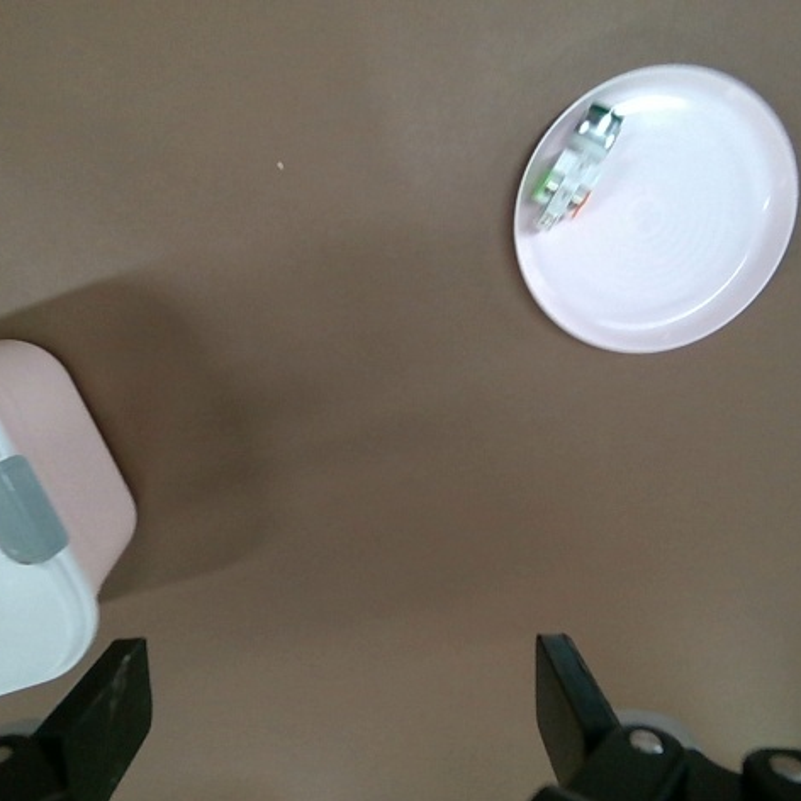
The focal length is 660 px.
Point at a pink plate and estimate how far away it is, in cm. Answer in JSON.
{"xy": [672, 212], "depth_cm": 45.2}
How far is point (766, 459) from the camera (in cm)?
50.6
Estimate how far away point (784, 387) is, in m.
0.49
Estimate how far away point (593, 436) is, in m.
0.51
